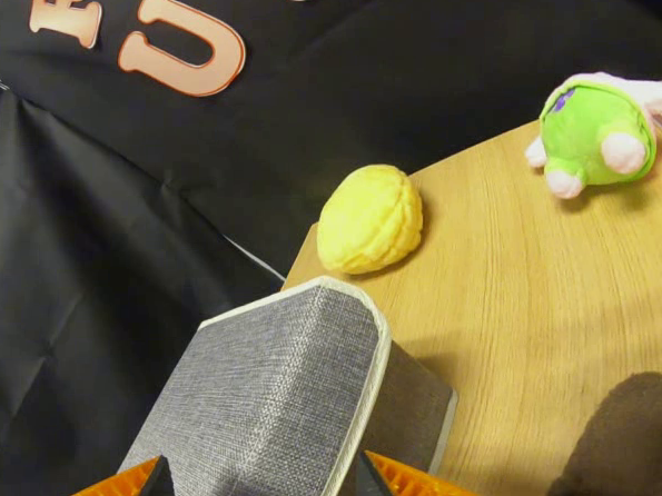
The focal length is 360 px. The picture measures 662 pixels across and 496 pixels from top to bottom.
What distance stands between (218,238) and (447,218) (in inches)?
29.28

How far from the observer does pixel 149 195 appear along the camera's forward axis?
37.35 inches

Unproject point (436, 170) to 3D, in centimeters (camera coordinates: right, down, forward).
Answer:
(18.0, -15.3, 58.8)

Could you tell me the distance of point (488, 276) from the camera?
1.165ft

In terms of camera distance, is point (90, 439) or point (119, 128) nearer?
point (90, 439)

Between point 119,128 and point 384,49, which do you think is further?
point 119,128

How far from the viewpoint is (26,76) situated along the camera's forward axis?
73.1 centimetres

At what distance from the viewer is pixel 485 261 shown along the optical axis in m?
0.372

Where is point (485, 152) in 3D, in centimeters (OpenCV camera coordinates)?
(24.2, -17.6, 51.6)

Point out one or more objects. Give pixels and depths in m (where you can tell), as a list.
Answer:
- green plush toy (593, 134)
- yellow plush (369, 219): 0.438 m
- grey fabric storage box lid (264, 452): 0.142 m
- wooden table (542, 318): 0.270 m

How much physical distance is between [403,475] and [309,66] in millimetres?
719

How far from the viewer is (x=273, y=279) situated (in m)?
1.092

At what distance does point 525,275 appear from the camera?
31.8 centimetres

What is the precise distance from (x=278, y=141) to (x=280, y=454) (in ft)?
2.530

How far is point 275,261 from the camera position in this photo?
113.2 cm

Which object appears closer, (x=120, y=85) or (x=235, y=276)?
(x=120, y=85)

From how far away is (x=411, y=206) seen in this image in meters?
0.447

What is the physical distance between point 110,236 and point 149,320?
0.297 metres
